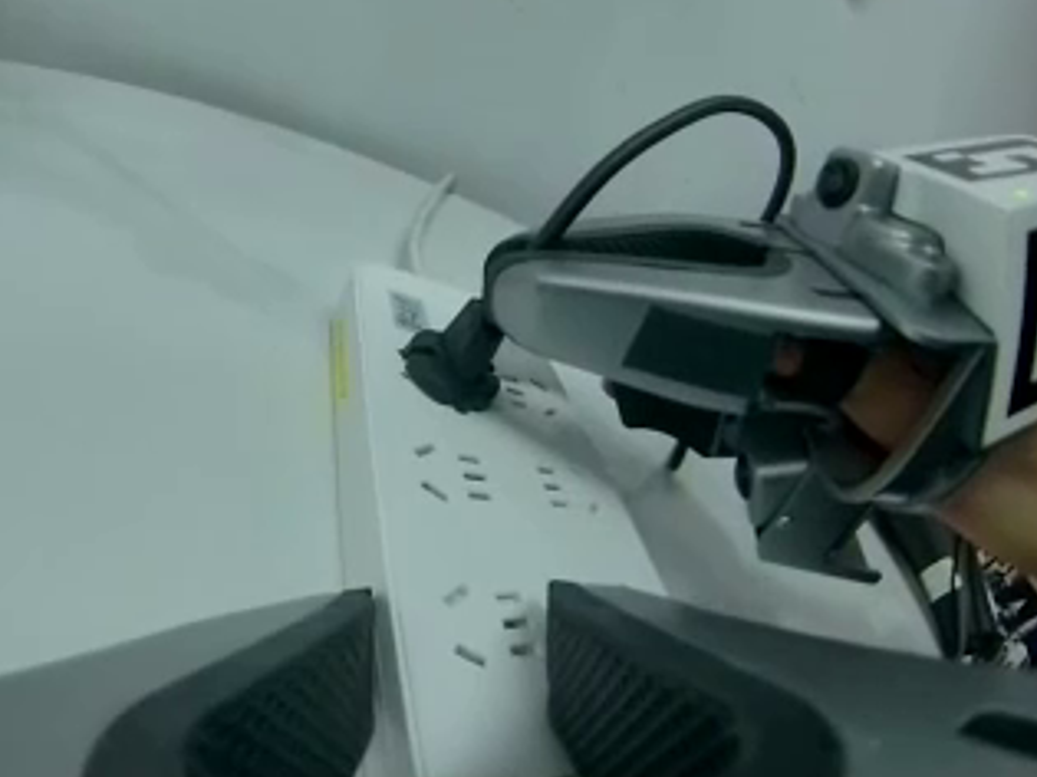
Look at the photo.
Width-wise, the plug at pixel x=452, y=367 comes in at 2.6 centimeters.
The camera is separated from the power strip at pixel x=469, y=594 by 10.8 centimeters.
